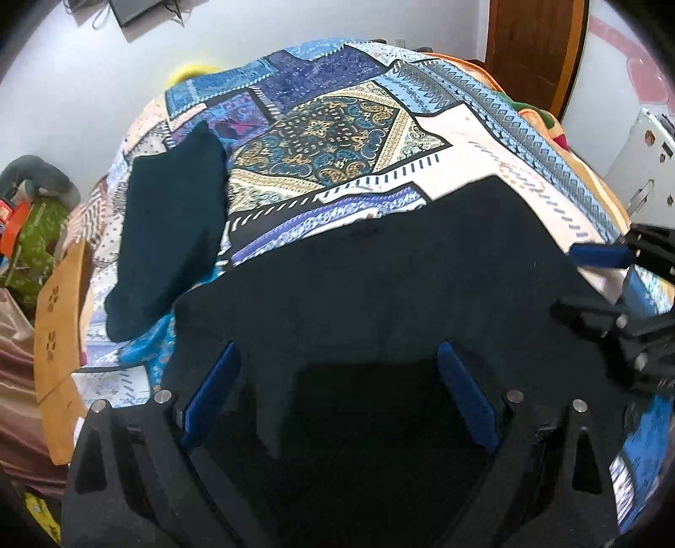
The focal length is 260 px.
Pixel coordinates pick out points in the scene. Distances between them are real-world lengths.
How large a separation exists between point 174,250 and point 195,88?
46.1 cm

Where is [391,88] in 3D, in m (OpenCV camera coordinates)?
(0.075, -0.262, 0.296)

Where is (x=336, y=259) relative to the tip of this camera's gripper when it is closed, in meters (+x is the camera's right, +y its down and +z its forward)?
(-0.001, -0.042, 0.014)

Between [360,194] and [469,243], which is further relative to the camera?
[360,194]

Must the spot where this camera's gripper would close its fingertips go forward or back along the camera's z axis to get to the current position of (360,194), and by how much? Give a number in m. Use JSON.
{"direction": "forward", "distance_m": 0.076}

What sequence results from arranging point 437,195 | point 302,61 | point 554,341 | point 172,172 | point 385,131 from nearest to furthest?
point 554,341, point 437,195, point 385,131, point 172,172, point 302,61

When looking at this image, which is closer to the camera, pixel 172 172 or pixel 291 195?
pixel 291 195

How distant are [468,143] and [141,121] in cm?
65.2

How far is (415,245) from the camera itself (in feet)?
0.460

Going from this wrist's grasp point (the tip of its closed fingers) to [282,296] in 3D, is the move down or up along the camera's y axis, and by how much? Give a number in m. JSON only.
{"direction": "up", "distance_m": 0.021}

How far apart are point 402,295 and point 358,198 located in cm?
10.2

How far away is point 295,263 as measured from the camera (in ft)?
0.492

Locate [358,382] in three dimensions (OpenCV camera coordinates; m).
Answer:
(0.009, 0.052, 0.114)

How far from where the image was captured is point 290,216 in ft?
0.641

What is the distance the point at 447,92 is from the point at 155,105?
61.6 centimetres

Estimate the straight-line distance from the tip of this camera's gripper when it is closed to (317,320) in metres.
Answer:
0.014

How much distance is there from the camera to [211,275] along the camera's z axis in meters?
0.249

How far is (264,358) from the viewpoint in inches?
5.14

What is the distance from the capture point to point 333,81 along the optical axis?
1.151ft

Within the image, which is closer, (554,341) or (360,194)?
(554,341)

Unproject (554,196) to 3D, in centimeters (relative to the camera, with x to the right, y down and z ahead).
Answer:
(20.8, -7.3, 17.8)

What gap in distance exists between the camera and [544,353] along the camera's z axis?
0.326 ft

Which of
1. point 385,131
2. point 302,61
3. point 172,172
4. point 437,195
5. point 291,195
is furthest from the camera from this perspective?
point 302,61

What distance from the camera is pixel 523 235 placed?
13.7 cm

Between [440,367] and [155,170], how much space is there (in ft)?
1.555

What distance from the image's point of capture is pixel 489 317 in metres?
0.116

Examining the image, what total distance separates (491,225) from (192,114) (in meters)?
0.531
